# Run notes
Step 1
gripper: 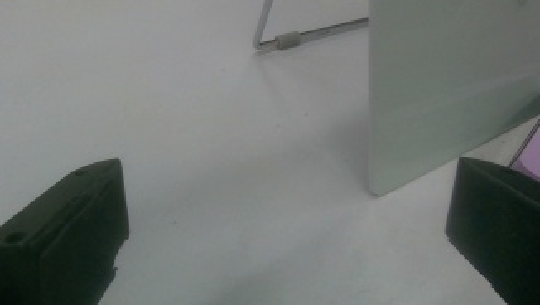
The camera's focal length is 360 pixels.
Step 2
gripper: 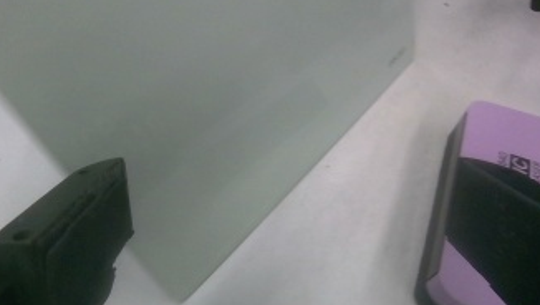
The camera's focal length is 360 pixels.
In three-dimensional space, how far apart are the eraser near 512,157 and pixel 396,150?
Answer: The distance is about 5.4 cm.
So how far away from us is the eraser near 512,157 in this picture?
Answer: Somewhere near 17.2 cm.
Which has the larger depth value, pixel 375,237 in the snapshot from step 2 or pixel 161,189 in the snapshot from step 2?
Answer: I think pixel 375,237 in the snapshot from step 2.
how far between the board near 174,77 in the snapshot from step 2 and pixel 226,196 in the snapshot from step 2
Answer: I'd say 5.7 cm.
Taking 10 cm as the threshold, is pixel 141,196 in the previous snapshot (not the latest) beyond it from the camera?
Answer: yes
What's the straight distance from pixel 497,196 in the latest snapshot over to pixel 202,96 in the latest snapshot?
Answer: Around 9.3 cm, point to point.
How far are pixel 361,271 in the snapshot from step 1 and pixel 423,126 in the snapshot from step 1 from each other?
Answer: Looks like 7.8 cm.
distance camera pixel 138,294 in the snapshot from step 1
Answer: Maybe 14.2 cm.
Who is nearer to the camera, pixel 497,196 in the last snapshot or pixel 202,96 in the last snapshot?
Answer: Pixel 497,196 in the last snapshot is closer.
